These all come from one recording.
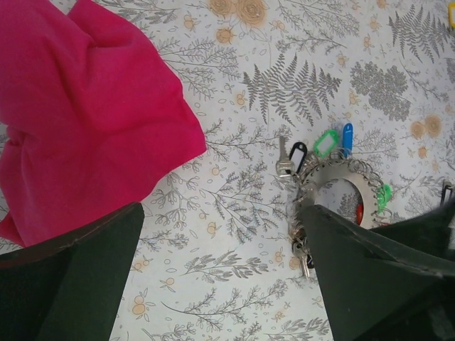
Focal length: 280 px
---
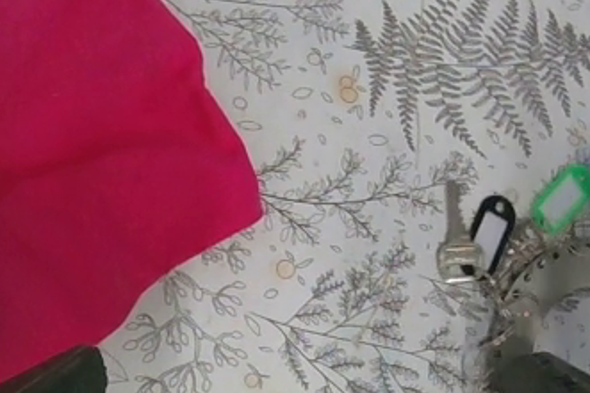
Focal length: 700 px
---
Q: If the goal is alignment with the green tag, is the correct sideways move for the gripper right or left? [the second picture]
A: right
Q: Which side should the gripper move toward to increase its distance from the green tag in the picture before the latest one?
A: left
